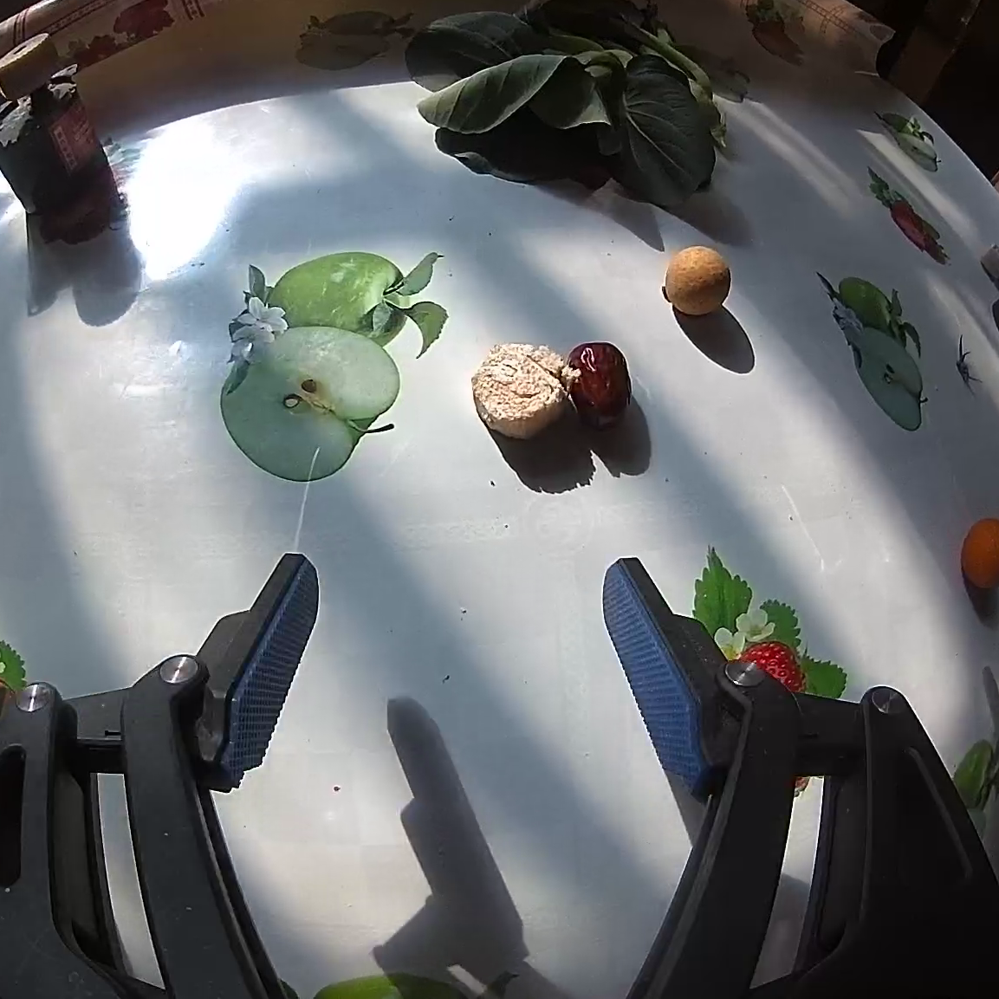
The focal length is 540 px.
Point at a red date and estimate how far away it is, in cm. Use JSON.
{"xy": [602, 391], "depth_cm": 16.1}
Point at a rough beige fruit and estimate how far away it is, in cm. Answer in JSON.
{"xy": [698, 273], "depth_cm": 17.8}
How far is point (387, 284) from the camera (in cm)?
19.3
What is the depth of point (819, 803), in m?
0.125
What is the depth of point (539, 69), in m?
0.193
